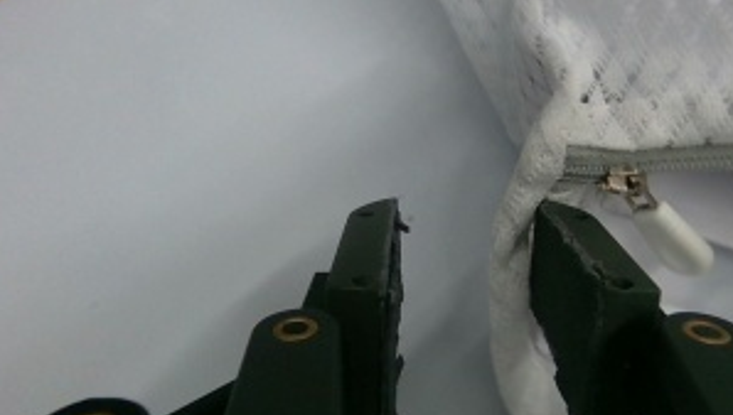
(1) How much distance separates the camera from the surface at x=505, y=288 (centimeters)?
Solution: That's 9.8cm.
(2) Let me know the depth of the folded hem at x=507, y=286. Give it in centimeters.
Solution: About 9.8cm.
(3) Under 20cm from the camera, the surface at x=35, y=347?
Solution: Yes.
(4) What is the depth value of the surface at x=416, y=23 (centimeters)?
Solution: 18.2cm or so.
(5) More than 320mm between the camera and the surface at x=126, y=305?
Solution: No.
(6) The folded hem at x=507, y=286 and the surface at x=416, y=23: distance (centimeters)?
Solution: I'd say 11.5cm.
